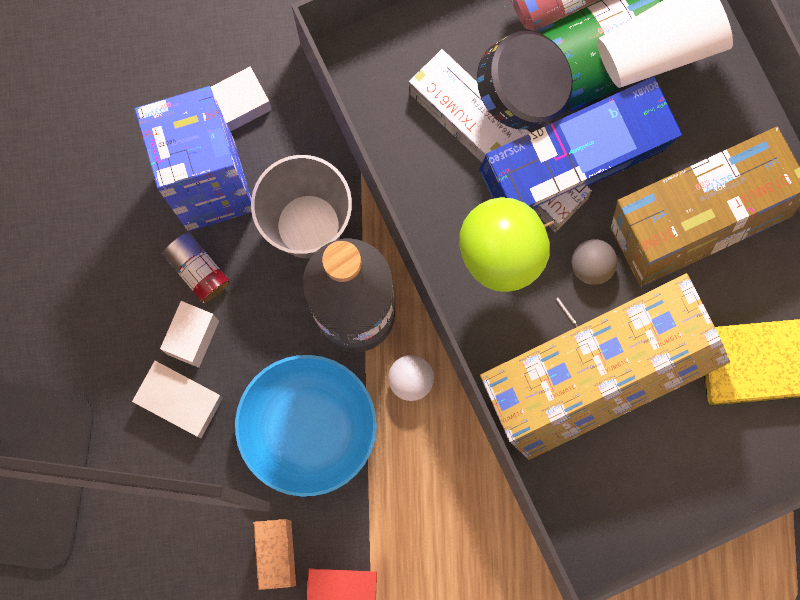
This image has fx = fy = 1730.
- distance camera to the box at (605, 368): 1.53 metres
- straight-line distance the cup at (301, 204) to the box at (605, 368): 0.34 metres
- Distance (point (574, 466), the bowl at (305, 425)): 0.26 metres
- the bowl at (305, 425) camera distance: 1.63 metres
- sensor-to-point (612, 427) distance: 1.63 metres
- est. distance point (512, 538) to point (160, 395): 0.36 metres
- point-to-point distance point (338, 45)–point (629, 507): 0.53 metres
